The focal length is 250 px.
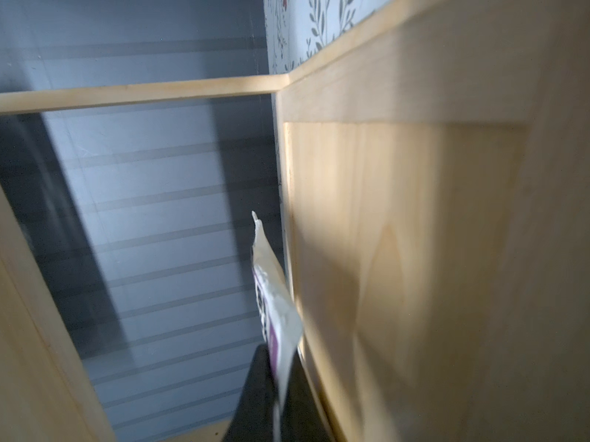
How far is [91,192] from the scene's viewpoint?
0.322 meters

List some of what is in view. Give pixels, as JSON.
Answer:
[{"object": "board", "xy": [408, 243]}]

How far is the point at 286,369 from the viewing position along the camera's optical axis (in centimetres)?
7.5

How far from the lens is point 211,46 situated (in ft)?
1.001

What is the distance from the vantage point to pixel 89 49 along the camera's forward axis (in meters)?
0.272

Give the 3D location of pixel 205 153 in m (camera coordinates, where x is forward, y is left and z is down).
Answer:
(0.347, 0.129, -0.091)

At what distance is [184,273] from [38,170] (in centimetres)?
22.9

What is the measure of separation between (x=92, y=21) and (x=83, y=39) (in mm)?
22

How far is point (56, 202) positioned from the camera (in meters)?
0.313

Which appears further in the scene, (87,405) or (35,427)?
(87,405)

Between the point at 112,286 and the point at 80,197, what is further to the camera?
the point at 112,286

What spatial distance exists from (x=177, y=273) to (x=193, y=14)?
340 mm

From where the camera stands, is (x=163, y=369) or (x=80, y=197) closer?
(x=80, y=197)

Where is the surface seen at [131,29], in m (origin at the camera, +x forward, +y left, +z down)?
(0.277, 0.194, -0.211)

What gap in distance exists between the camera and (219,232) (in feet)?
1.294

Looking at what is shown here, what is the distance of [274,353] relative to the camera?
3.08 inches

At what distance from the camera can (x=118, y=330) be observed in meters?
0.401

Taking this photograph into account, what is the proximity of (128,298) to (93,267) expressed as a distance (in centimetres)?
7.1
